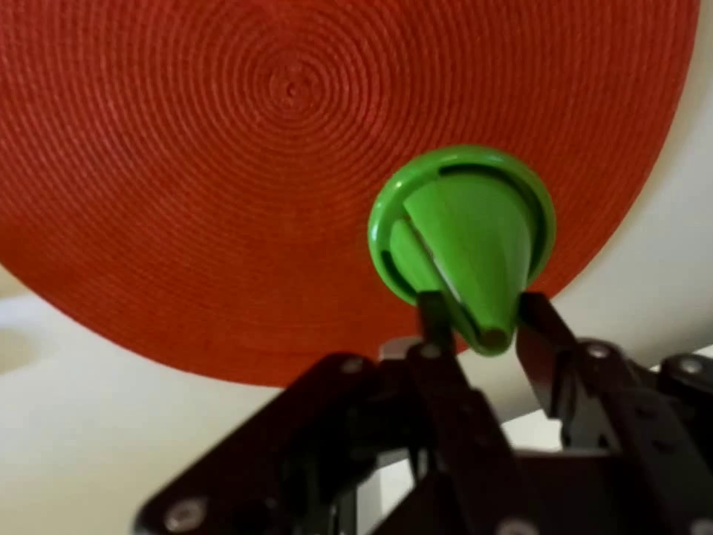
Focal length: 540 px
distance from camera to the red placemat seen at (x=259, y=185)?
~11.4 inches
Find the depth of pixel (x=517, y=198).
~7.4 inches
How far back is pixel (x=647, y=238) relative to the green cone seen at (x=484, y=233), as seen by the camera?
~5.4 inches
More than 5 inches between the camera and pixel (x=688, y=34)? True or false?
true
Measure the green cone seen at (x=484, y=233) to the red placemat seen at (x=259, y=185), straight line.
~6.0 inches
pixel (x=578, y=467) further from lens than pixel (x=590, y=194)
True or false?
false
